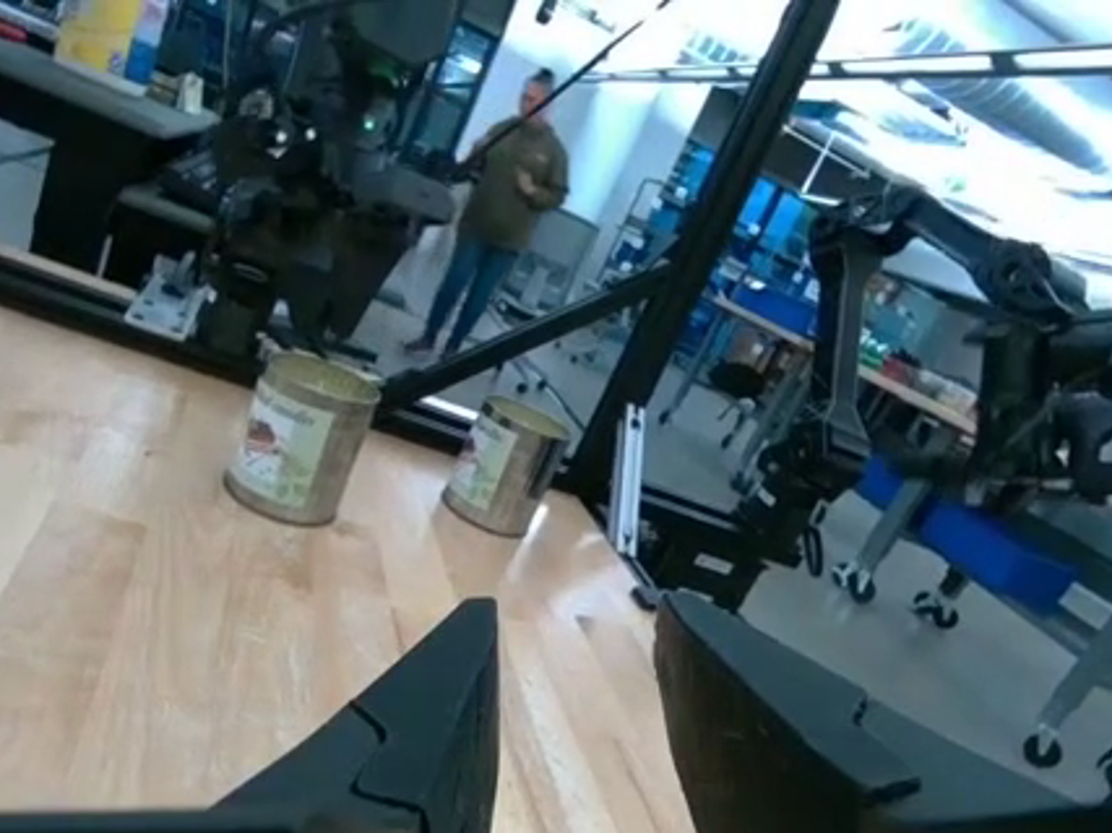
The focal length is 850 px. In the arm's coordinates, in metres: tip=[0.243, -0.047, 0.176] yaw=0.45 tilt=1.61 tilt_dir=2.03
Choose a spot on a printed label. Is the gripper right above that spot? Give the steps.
Printed label: at (287, 430)
Going straight down, the gripper lands: below the image
Offset right in the image ≈ -0.094 m
Offset up in the image ≈ 0.398 m
Image right, in the arm's axes = (cos(yaw), sin(yaw)) = (cos(0.45), sin(0.45)) = (0.900, 0.435)
Image up, in the arm's axes = (-sin(yaw), cos(yaw)) = (-0.435, 0.900)
Move = offset right · image right + offset up · image up = -0.094 · (0.900, 0.435) + 0.398 · (-0.435, 0.900) = (-0.258, 0.317) m
New position = tip + move = (0.243, -0.047) + (-0.258, 0.317) = (-0.015, 0.270) m
Distance to move = √((-0.258)² + 0.317²) = 0.409 m
Lined up (within 0.02 m)? 0.409 ≥ 0.02, so no
